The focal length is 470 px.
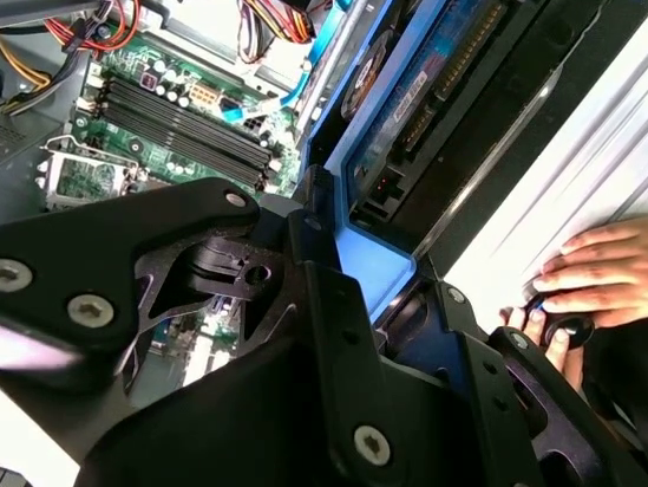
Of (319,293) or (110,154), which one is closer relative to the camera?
(319,293)

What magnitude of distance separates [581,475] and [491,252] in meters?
0.384

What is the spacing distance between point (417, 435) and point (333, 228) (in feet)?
0.223

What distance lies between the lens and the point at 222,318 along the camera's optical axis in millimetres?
474

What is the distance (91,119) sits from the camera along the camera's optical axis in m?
0.366

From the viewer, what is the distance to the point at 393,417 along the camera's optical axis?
0.231 ft

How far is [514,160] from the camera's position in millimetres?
220

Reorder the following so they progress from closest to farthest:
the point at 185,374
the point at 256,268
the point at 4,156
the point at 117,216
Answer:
the point at 117,216 < the point at 256,268 < the point at 4,156 < the point at 185,374

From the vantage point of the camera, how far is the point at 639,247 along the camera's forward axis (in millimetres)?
413

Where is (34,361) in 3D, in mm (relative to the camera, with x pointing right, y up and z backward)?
(-38, -16, -62)

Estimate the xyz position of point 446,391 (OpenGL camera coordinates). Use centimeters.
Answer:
(2.5, -3.0, -9.2)

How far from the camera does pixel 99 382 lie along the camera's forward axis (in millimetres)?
66

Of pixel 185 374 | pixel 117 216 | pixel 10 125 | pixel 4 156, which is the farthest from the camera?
pixel 185 374

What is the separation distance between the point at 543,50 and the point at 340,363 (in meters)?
0.092

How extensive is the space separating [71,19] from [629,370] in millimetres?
752

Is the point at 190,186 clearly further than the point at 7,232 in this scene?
Yes

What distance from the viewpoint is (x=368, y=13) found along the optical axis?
0.683ft

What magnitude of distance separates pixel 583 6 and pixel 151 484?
0.128 metres

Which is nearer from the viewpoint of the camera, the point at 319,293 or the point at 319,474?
the point at 319,474

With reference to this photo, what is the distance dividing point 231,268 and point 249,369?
3.6cm

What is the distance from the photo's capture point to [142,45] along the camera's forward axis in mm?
341

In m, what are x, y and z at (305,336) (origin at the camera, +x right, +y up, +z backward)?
(-0.003, -0.016, -0.083)

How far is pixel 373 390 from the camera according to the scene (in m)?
0.073
